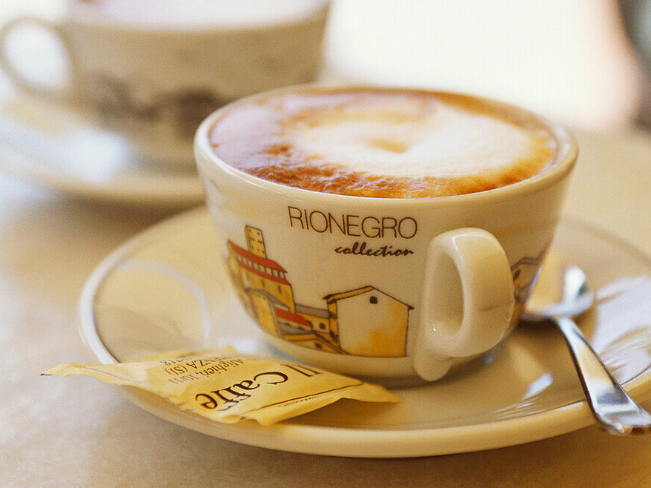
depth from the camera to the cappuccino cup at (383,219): 26.7 centimetres.
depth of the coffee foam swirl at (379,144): 30.7 centimetres.
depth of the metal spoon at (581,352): 28.7 centimetres.
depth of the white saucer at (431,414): 28.0 centimetres.
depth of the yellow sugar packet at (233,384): 27.0 centimetres.
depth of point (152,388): 25.7 centimetres.
